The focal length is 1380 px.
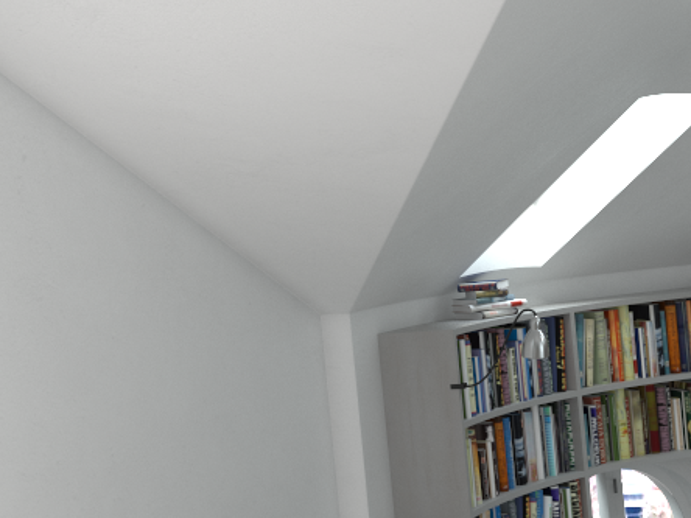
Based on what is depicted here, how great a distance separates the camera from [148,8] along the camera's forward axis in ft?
11.4

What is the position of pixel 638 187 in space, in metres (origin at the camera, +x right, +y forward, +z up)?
(1.33, 6.33, 0.33)

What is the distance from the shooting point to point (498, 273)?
652cm

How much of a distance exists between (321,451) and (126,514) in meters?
1.46

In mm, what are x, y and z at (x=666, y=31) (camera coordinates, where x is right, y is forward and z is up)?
(1102, 4782, 780)

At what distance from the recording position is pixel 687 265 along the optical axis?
712cm

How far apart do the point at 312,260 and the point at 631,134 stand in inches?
74.3

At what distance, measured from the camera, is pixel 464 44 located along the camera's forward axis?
139 inches

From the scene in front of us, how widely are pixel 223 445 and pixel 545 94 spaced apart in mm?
1649

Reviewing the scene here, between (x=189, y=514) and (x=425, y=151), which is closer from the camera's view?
(x=425, y=151)

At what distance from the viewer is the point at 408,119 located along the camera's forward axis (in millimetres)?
3956

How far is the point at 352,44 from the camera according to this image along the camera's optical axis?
358cm

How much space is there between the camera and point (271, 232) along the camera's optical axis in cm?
486

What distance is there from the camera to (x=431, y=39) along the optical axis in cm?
353

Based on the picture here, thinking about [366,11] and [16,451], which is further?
[16,451]

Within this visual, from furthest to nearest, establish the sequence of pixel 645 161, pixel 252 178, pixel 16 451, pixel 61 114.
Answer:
pixel 645 161
pixel 252 178
pixel 61 114
pixel 16 451

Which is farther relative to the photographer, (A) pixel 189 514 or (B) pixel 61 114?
(A) pixel 189 514

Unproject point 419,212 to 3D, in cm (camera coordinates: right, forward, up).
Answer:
(26, 480, 16)

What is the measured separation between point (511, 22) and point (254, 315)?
6.47 feet

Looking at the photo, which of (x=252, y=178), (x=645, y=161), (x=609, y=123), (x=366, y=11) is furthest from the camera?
(x=645, y=161)

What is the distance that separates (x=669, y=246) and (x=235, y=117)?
3.51 m

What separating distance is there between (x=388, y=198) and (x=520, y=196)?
1.37m

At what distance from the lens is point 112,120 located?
410cm
